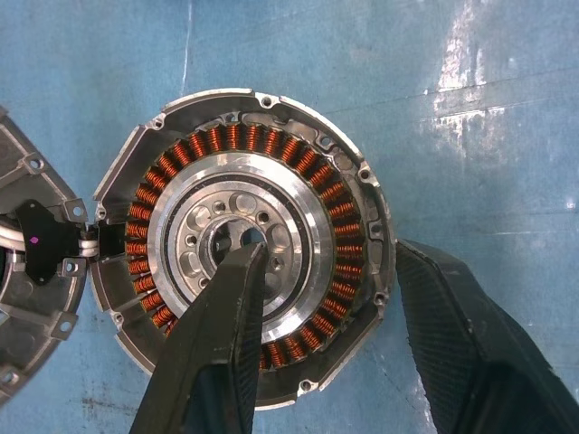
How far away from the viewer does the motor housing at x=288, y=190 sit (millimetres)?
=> I'd say 110 mm.
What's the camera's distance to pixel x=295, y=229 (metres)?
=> That's 0.110 m.
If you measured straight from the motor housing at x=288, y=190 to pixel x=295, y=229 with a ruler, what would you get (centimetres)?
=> roughly 1.2 cm
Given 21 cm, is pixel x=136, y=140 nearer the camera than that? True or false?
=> true
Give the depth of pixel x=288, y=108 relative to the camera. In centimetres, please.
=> Roughly 10.8 cm from the viewpoint.
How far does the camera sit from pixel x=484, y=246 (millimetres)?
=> Roughly 109 mm.
